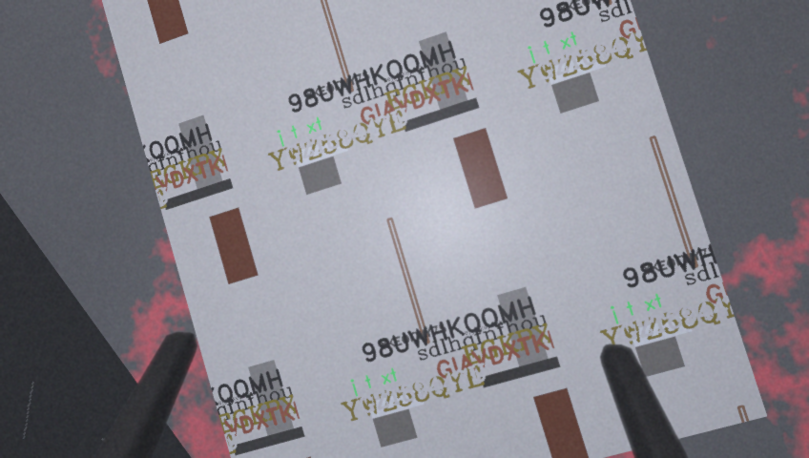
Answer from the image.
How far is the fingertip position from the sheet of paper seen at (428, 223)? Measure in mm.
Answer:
94 mm
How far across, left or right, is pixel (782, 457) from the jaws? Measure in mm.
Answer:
144 mm right
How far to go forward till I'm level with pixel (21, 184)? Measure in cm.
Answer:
11.3 cm
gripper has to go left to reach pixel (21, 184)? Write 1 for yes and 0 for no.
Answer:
1
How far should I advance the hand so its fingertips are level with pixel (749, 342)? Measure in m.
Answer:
0.054 m
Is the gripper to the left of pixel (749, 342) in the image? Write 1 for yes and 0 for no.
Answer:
1
